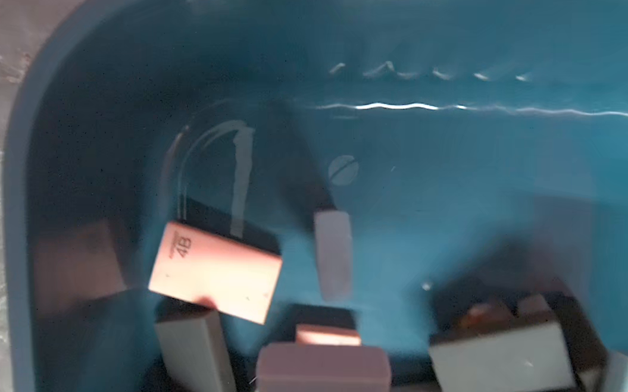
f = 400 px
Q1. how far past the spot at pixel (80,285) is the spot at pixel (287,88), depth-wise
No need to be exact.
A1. 4 centimetres

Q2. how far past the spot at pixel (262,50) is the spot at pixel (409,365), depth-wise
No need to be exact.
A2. 4 centimetres

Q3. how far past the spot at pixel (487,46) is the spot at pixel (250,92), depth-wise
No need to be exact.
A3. 3 centimetres

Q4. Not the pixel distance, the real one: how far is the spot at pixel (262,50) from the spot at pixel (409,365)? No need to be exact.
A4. 12 centimetres

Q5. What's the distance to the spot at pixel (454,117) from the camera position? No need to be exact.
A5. 16 centimetres

